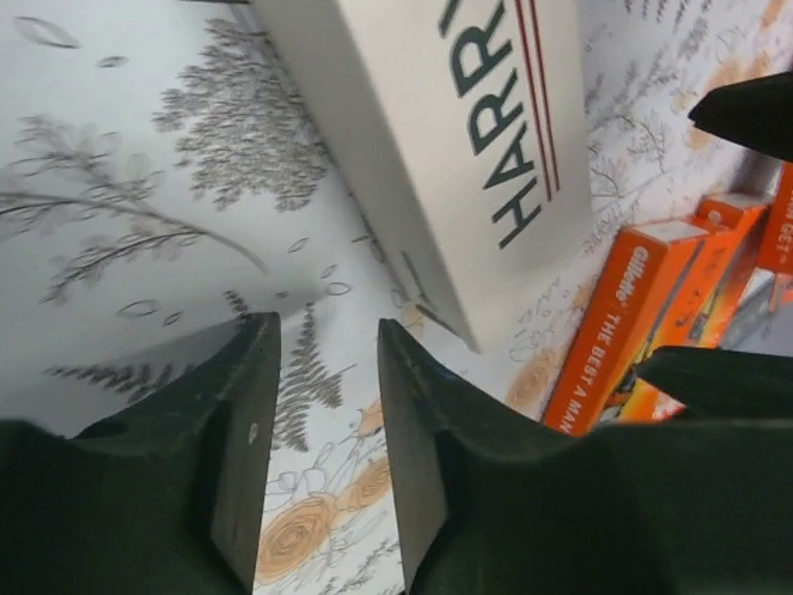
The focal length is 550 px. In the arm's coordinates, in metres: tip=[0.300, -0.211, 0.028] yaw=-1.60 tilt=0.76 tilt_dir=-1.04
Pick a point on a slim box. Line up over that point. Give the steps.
Slim box: at (422, 33)
Going straight down, the gripper lands at: (301, 309)
Gap right in the picture: about 0.001 m
Gap up in the picture: about 0.077 m
Picture right, in the arm's axes = (cos(yaw), sin(yaw)) = (cos(-1.60), sin(-1.60)) = (-0.029, -1.000)
Picture up, in the arm's axes = (-sin(yaw), cos(yaw)) = (1.000, -0.029)
Move = gap right * picture right + gap up * picture up = 0.001 * (-0.029, -1.000) + 0.077 * (1.000, -0.029) = (0.077, -0.003) m
Goal = tip + move = (0.300, -0.211) + (0.077, -0.003) = (0.377, -0.214) m
Length of the move = sqrt(0.077^2 + (-0.003)^2) = 0.077 m
Lined up before moving (within 0.02 m)? 0.077 >= 0.02, so no
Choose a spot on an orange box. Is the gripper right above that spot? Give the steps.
Orange box: at (775, 253)
Going straight down, the gripper lands at: (301, 309)
Gap right in the picture: about 0.324 m
Gap up in the picture: about -0.068 m, ignoring height (the point only appears above the landing spot because of the viewpoint)
Picture right, in the arm's axes = (cos(yaw), sin(yaw)) = (cos(-1.60), sin(-1.60)) = (-0.029, -1.000)
Picture up, in the arm's axes = (-sin(yaw), cos(yaw)) = (1.000, -0.029)
Move = gap right * picture right + gap up * picture up = 0.324 * (-0.029, -1.000) + (-0.068) * (1.000, -0.029) = (-0.077, -0.322) m
Goal = tip + move = (0.300, -0.211) + (-0.077, -0.322) = (0.223, -0.533) m
Length of the move = sqrt((-0.077)^2 + (-0.322)^2) = 0.331 m
Lined up (within 0.02 m)? 0.331 >= 0.02, so no
